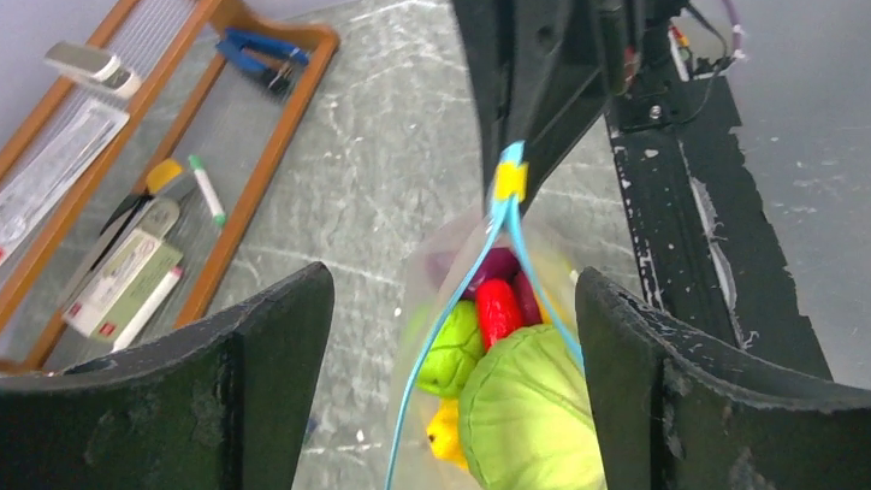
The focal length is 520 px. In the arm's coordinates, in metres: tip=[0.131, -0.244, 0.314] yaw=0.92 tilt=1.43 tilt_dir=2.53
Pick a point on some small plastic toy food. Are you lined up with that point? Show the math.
Small plastic toy food: at (444, 442)
Where the gripper would land if it went straight down: (535, 386)
Error right in the image: about -0.074 m
Error up in the image: about -0.015 m
Image right, in the arm's axes = (cos(yaw), sin(yaw)) = (cos(0.92), sin(0.92)) = (0.606, 0.796)
Image up, in the arm's axes = (-sin(yaw), cos(yaw)) = (-0.796, 0.606)
Move = error right * image right + error up * image up = -0.074 * (0.606, 0.796) + (-0.015) * (-0.796, 0.606) = (-0.033, -0.068) m
New position = tip + move = (0.131, -0.244) + (-0.033, -0.068) = (0.098, -0.312) m
Distance to move = sqrt((-0.033)^2 + (-0.068)^2) = 0.076 m
Lined up (within 0.02 m)? 0.076 >= 0.02, so no
